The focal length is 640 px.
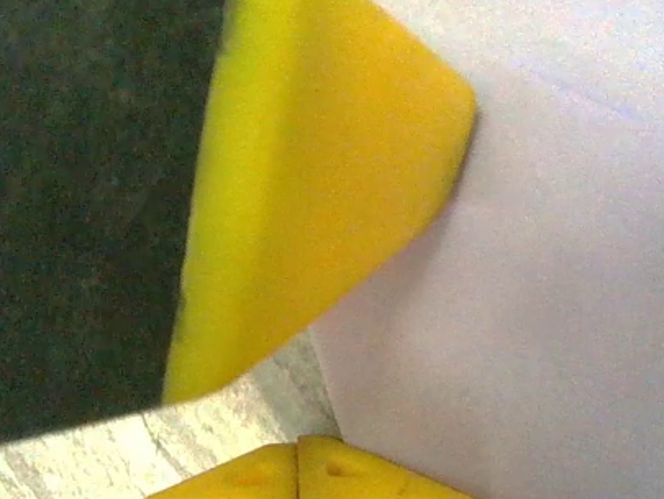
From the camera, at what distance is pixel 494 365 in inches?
3.02

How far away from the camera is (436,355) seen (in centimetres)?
8.1

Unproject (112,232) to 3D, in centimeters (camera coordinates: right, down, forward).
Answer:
(-1.4, -0.1, 4.1)

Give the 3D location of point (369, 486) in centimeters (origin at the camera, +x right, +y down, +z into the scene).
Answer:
(0.4, 2.8, 7.7)

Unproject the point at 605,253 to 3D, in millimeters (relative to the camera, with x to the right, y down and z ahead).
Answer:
(28, 0, 67)

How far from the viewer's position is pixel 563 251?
0.228 ft

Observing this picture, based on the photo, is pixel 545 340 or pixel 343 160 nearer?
pixel 343 160

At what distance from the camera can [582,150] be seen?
66 mm

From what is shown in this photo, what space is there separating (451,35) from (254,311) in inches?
1.61

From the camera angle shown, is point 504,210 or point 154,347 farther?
point 504,210

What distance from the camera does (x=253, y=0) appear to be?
3.7cm

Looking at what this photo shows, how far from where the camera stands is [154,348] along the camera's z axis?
0.149 feet

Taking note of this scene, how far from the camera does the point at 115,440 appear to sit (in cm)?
12.4

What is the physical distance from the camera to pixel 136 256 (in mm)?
42

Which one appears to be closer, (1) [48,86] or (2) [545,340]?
(1) [48,86]

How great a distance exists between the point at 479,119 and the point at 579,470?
0.134 feet

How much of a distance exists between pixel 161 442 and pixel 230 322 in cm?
8.0

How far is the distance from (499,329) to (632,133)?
0.026 m

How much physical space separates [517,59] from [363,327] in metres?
0.038

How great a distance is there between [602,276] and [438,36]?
0.102 ft

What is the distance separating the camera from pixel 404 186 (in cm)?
6.0
